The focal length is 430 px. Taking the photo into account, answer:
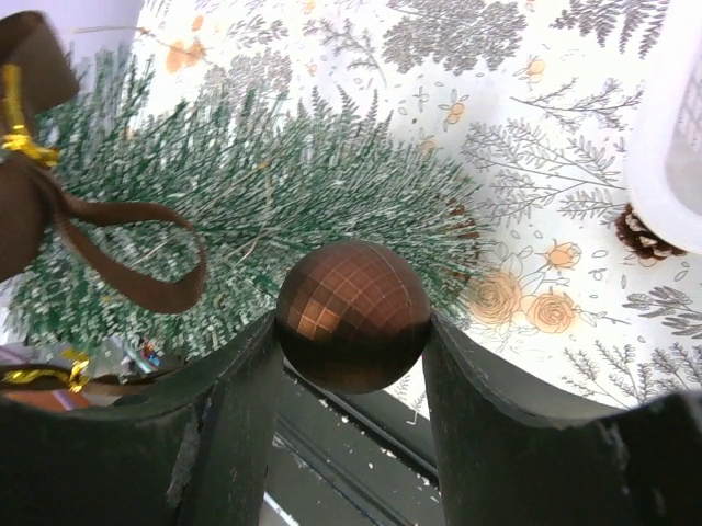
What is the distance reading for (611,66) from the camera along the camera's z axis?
10.70 inches

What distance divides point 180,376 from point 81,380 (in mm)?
91

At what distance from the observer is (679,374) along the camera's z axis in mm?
246

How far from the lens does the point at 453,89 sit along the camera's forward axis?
33.3 centimetres

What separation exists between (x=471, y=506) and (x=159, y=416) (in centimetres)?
5.8

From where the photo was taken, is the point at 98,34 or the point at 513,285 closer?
the point at 513,285

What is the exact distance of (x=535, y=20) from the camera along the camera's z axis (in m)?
0.300

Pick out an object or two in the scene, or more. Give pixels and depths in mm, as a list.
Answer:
- tree [252,198]: 175 mm
- brown faceted bauble [351,316]: 119 mm
- brown bow [33,186]: 91 mm

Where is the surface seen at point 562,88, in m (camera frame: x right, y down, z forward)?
(0.140, -0.122, 0.288)

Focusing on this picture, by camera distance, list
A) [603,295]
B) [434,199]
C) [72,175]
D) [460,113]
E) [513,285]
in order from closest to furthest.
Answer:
[72,175]
[434,199]
[603,295]
[513,285]
[460,113]

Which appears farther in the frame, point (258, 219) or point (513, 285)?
point (513, 285)

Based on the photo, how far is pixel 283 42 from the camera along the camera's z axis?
1.448ft

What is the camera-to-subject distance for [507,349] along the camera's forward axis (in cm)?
30.2

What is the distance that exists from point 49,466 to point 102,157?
13.0 cm

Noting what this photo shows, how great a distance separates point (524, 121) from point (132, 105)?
25.7 cm

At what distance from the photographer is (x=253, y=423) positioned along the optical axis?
0.315 ft

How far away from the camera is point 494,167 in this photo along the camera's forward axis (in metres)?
0.312

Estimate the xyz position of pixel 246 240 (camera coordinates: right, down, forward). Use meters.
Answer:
(-0.045, -0.011, 0.179)
